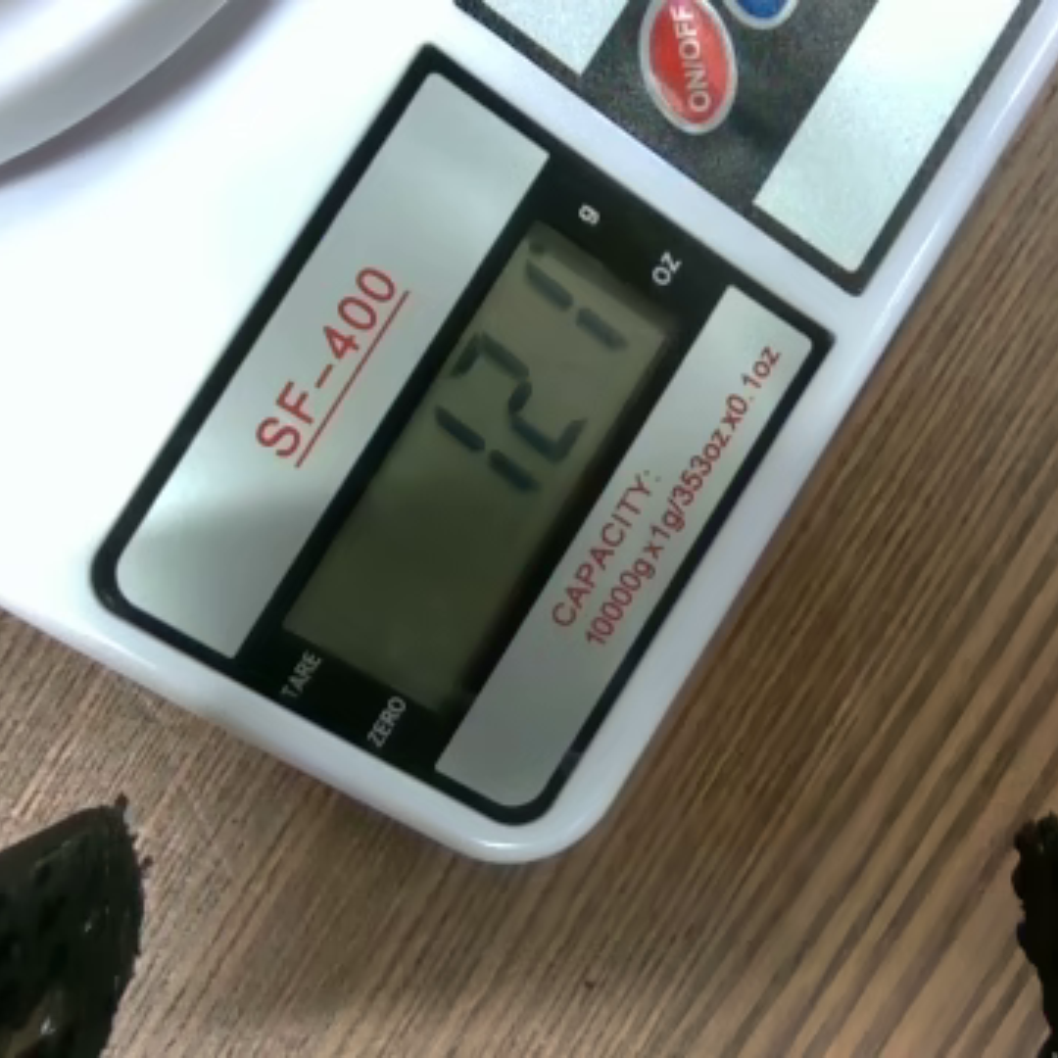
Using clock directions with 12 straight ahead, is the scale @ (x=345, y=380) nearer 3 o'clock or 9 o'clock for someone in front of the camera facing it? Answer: 3 o'clock
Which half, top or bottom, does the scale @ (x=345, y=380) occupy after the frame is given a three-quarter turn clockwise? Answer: bottom
